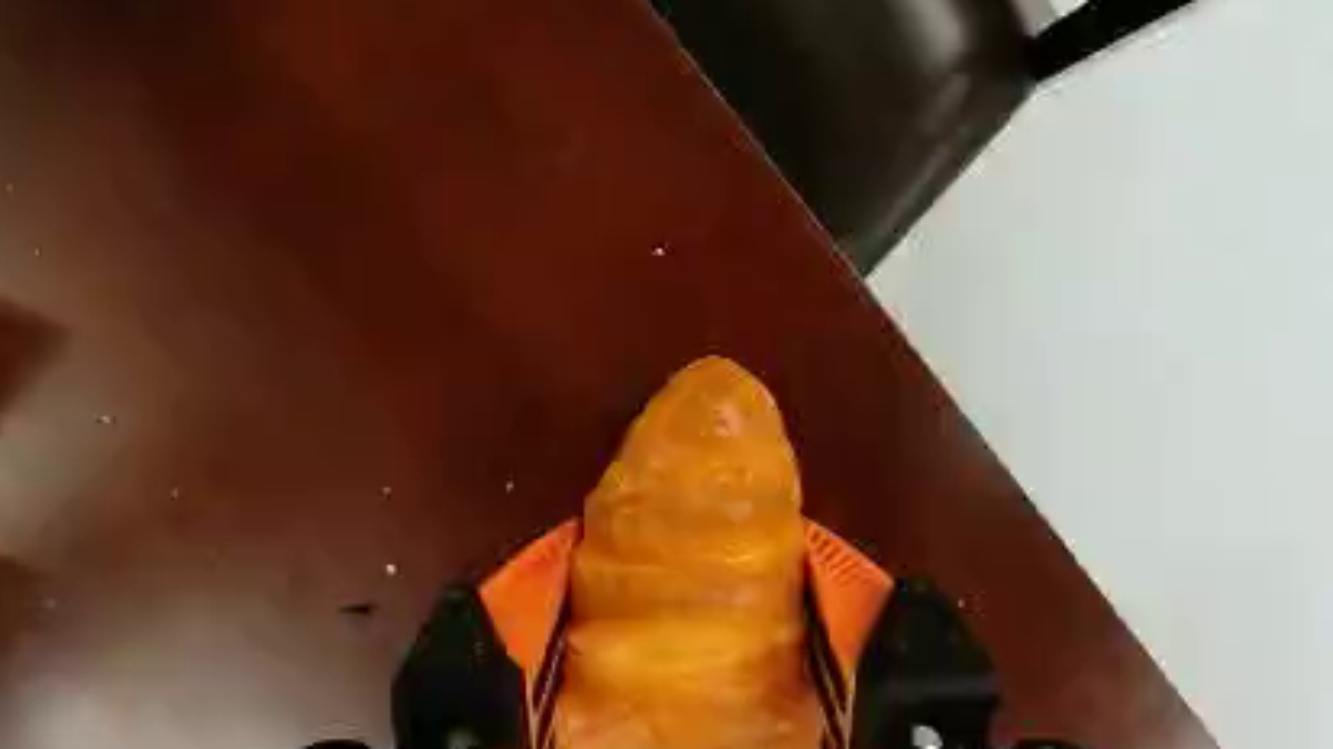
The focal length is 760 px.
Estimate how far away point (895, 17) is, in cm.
46.2
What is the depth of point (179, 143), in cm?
18.3
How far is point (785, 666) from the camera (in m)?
0.163
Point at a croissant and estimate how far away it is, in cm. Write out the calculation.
Position in the image: (689, 715)
Edges: (569, 648), (802, 648)
Span in the image = 802 - 569 = 233 px
Actual span: about 4.9 cm
Distance from the camera = focal length * actual span / span in the image = 760 * 4.9 / 233 = 16.0 cm
